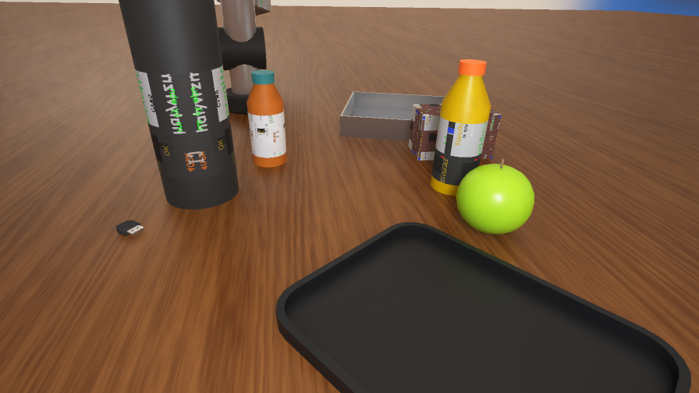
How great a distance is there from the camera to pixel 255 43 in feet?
2.415

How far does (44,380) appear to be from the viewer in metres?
0.258

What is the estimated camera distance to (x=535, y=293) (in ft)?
1.105

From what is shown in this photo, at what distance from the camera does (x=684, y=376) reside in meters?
0.256

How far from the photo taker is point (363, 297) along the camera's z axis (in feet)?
1.077

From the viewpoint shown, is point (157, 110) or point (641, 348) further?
point (157, 110)

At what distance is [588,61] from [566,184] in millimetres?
1179

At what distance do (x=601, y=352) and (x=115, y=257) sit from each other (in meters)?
0.424

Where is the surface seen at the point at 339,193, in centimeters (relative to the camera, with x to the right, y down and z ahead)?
(-1.3, -0.4, 49.5)

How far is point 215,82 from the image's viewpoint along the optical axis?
0.411 m

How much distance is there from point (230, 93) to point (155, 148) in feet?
1.271

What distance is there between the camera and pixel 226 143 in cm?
44.8

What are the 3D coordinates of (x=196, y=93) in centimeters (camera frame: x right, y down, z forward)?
(-15.7, -10.6, 39.7)

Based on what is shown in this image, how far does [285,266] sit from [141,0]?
0.903 feet

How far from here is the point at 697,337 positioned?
30.2cm

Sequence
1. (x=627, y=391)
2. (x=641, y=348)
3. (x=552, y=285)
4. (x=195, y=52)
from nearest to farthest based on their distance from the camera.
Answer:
(x=627, y=391) → (x=641, y=348) → (x=552, y=285) → (x=195, y=52)

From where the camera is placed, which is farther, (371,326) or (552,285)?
(552,285)

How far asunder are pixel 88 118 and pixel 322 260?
2.086 ft

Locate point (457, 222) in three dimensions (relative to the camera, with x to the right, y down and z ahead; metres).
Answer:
(0.123, 0.030, 0.441)

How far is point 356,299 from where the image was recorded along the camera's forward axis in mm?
326

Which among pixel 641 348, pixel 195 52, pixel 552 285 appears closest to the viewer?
pixel 641 348

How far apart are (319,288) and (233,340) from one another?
3.20 inches

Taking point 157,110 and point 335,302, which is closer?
point 335,302
